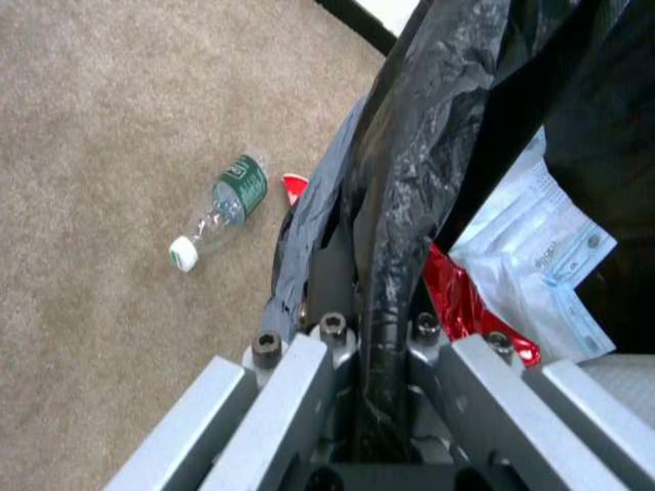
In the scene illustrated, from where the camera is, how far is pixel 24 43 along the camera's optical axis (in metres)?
0.435

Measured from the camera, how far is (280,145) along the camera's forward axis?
60.2cm

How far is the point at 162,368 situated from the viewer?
39.0 cm

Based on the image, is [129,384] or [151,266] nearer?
[129,384]

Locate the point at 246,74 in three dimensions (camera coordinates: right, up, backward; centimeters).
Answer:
(-15.0, 23.5, -61.8)

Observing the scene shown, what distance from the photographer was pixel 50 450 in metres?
0.319

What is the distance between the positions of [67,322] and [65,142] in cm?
17.9

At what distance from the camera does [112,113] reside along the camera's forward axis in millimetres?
462

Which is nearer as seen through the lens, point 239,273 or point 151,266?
point 151,266

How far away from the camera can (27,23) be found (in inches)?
17.55

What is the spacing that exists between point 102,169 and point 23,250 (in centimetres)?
11.2

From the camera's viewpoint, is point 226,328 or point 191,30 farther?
point 191,30

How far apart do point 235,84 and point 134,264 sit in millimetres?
306

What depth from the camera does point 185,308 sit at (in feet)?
1.397

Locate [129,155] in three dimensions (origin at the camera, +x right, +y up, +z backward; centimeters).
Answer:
(-27.2, 9.0, -45.5)

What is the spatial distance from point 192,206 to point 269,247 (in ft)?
0.392

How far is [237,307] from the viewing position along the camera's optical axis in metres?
0.462

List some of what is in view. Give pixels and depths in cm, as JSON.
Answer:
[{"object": "bottle", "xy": [222, 207], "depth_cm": 45.3}]
